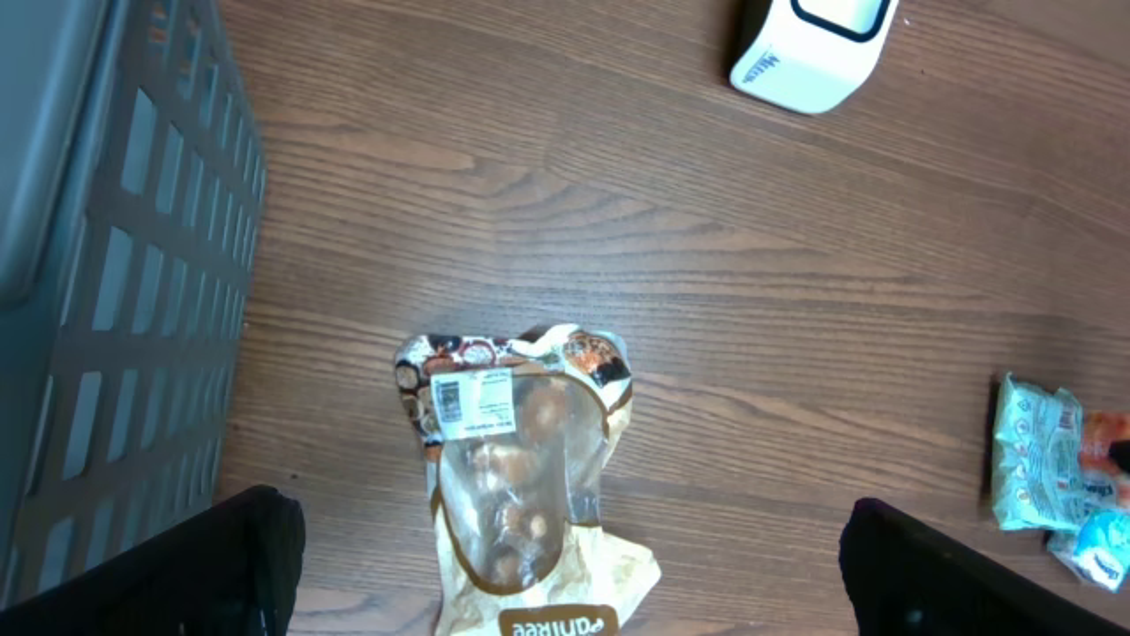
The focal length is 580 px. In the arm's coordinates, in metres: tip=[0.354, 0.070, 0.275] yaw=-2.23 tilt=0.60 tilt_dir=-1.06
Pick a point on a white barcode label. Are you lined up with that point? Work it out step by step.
White barcode label: pixel (472, 394)
Spot straight below the gripper: (454, 414)
Error right in the image ≈ 0.010 m
Error up in the image ≈ 0.012 m
Image right, in the arm's axes = (cos(yaw), sin(yaw)) = (cos(-2.23), sin(-2.23)) = (-0.612, -0.790)
Image up, in the arm's axes = (-sin(yaw), cos(yaw)) = (0.790, -0.612)
Move = error right × image right + error up × image up = 0.010 × (-0.612, -0.790) + 0.012 × (0.790, -0.612) = (0.003, -0.015) m
Goal = tip + move = (0.354, 0.070) + (0.003, -0.015) = (0.357, 0.055) m
Length of the move = √(0.003² + (-0.015)²) = 0.015 m
Lined up (within 0.02 m)? 0.015 < 0.02, so yes
